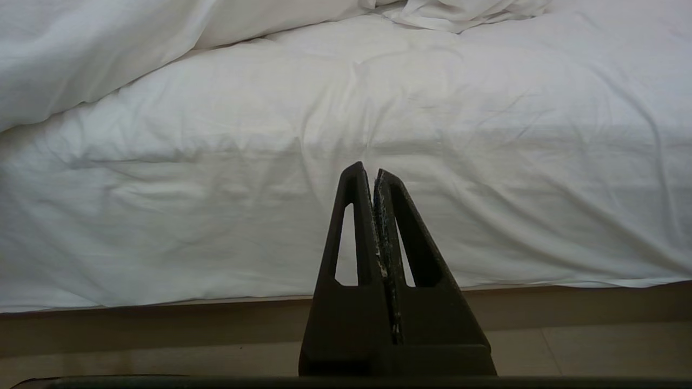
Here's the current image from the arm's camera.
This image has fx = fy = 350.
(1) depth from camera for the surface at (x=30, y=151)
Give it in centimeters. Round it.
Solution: The camera is 35 cm from the surface at (x=30, y=151).
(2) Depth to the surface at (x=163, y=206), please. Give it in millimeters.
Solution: 387 mm from the camera.
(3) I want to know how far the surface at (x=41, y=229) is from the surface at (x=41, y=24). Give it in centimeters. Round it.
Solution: I get 22 cm.
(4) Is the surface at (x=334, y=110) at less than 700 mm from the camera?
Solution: Yes
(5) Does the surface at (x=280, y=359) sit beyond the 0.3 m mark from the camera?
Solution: Yes
